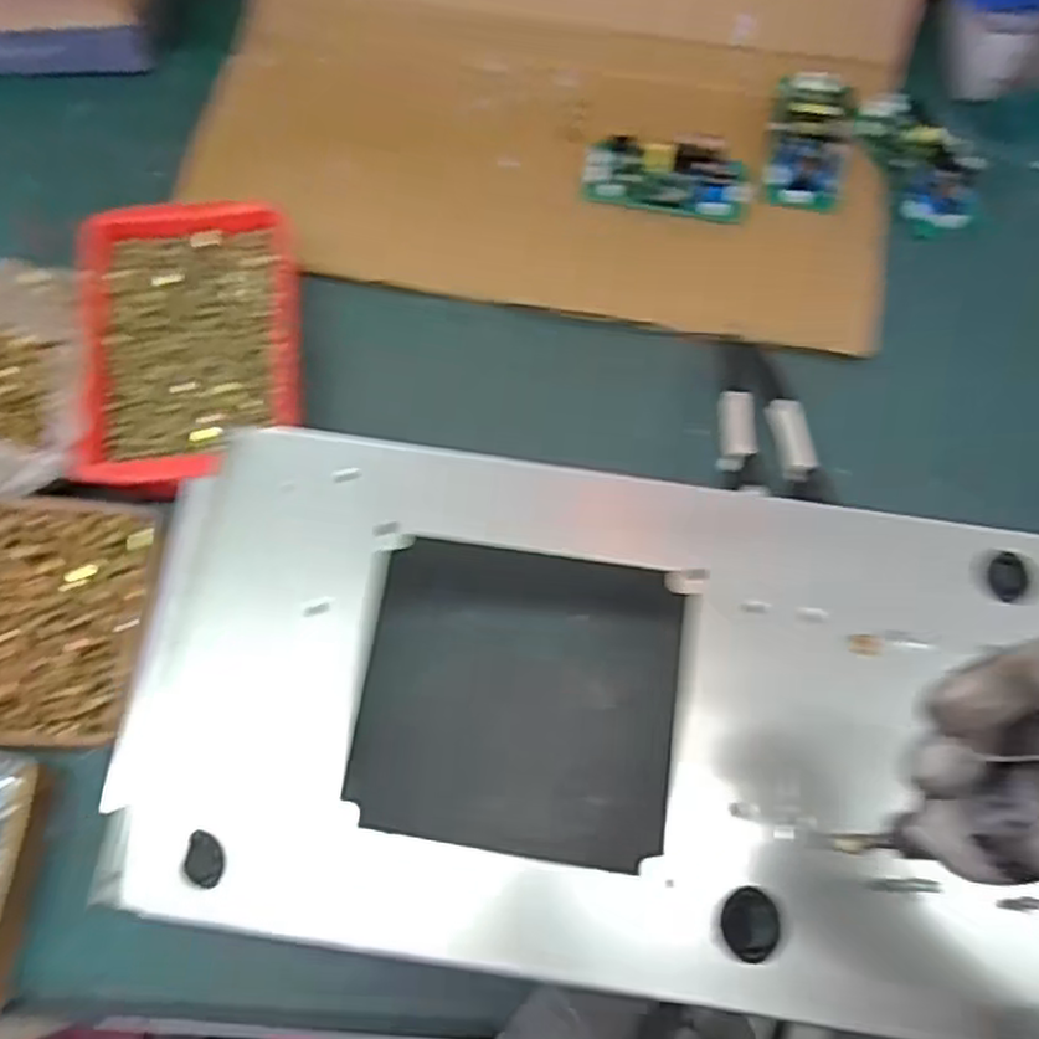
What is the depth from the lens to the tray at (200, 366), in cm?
57.0
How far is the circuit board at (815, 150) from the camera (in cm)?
65.1
